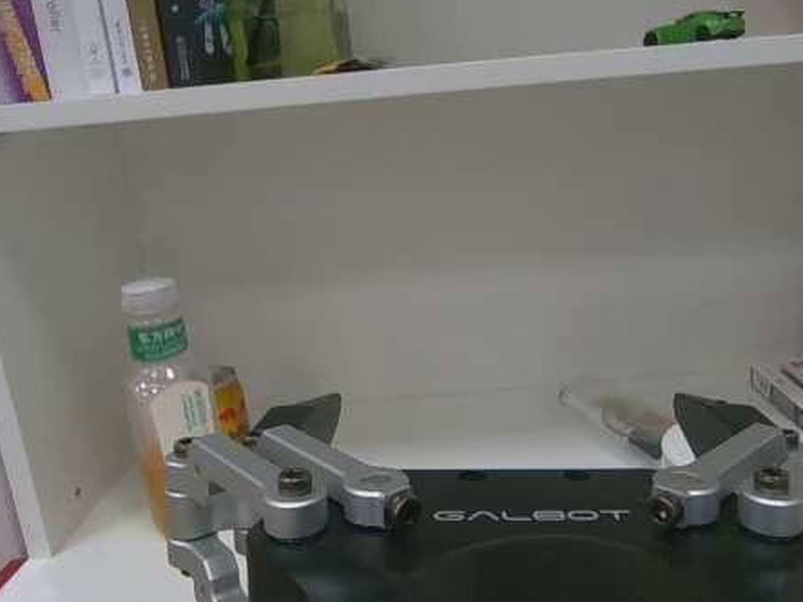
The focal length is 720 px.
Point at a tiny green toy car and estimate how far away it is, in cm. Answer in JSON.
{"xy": [709, 24], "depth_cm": 52.8}
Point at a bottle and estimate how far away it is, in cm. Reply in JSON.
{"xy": [169, 392], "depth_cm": 53.8}
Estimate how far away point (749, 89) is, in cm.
70.7
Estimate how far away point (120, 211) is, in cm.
70.8
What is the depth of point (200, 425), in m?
0.554
